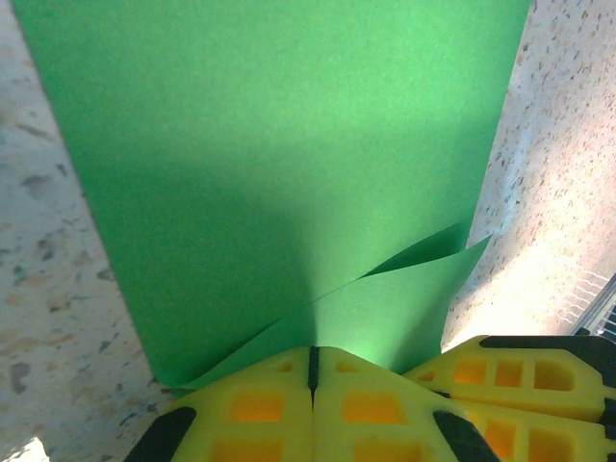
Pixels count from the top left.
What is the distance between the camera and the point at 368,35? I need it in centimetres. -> Around 6.7 centimetres.
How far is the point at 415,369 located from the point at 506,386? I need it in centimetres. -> The distance is about 3.0 centimetres.
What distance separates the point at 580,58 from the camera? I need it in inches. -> I'd say 5.3 inches.
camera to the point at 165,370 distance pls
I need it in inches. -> Depth: 2.6 inches.
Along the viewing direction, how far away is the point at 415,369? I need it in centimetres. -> Around 13.5 centimetres.
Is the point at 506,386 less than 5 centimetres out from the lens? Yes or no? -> No.
